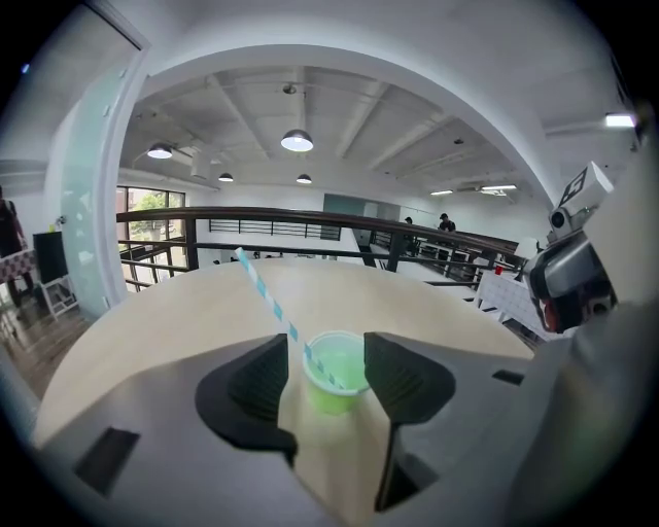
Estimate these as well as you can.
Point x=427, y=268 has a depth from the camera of 161.0 inches.
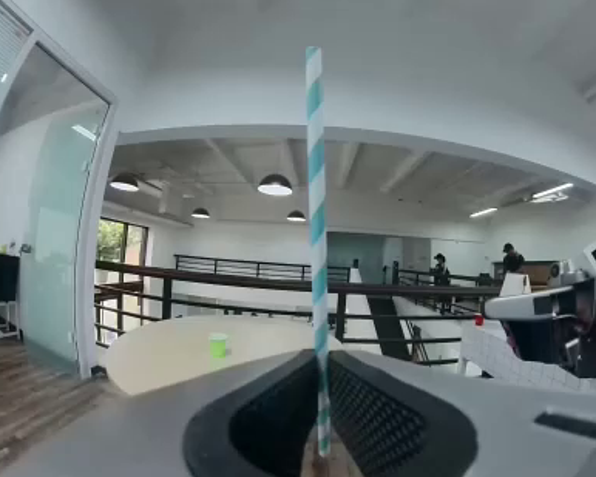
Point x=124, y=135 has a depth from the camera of 71.5 inches.
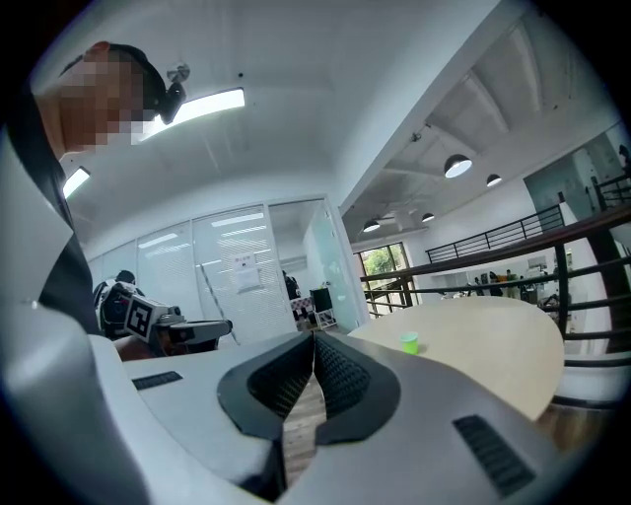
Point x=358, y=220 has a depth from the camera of 201.4 inches.
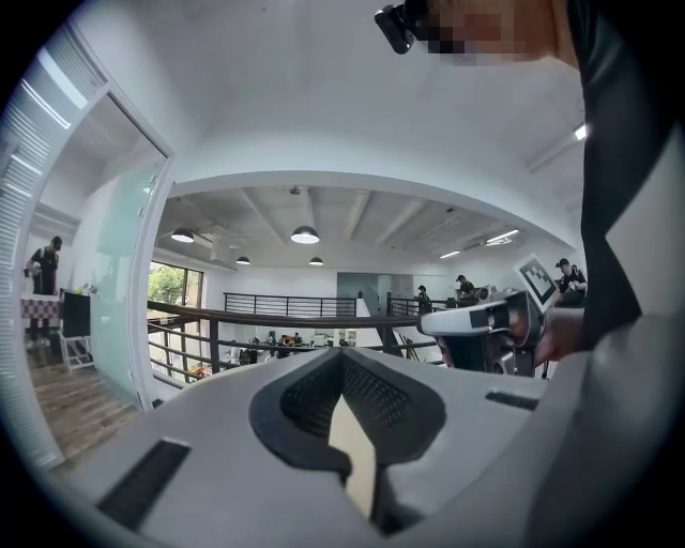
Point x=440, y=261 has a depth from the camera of 291.8 inches.
